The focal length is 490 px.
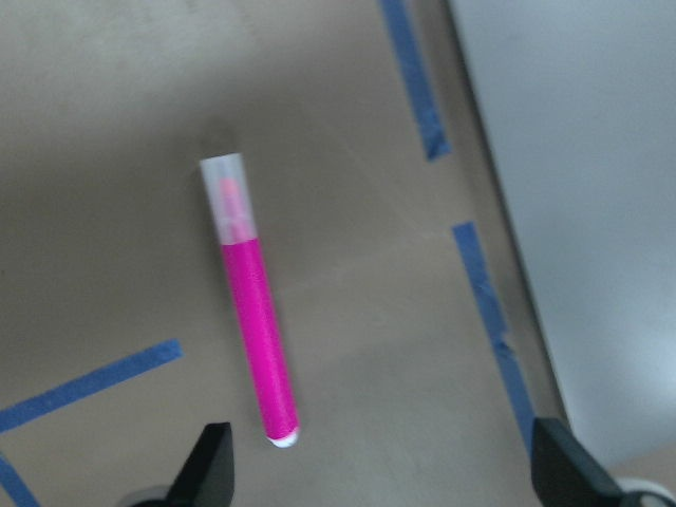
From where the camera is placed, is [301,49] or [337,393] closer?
[301,49]

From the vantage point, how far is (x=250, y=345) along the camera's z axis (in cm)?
23.9

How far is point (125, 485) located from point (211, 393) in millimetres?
72

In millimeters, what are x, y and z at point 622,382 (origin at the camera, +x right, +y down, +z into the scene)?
(149, 69, 258)

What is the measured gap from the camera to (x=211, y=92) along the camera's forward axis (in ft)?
0.722

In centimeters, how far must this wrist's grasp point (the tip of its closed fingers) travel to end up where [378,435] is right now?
11.3

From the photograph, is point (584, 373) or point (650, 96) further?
point (584, 373)

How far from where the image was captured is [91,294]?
0.235 metres

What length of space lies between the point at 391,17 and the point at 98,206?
0.519 feet

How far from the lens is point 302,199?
0.234 meters

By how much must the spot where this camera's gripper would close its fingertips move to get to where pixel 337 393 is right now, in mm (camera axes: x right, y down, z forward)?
(-15, 16, 97)

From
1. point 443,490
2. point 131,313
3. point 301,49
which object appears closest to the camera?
point 301,49

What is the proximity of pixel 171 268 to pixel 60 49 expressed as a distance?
10.7 centimetres

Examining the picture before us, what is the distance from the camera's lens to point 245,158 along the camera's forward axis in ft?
0.746

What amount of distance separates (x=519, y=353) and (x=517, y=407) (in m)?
0.032

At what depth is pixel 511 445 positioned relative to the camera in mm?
272

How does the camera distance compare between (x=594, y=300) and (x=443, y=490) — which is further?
(x=443, y=490)

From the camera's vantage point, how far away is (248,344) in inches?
9.41

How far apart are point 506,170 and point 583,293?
0.075 metres

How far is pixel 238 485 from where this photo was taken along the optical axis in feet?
0.876

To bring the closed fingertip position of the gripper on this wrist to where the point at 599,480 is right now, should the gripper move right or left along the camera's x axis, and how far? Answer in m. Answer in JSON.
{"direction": "right", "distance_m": 0.047}

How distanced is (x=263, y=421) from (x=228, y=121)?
0.152 meters

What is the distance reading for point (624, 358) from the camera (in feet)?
0.835

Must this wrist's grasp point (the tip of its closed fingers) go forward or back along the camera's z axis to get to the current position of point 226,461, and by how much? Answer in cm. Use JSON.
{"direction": "back", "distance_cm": 2.2}

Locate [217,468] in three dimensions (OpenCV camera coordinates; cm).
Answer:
(-3.3, 5.7, 12.8)

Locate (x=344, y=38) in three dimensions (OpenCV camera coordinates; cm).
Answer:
(0.1, -9.6, 21.9)

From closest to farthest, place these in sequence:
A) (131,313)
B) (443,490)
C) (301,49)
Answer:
(301,49) < (131,313) < (443,490)
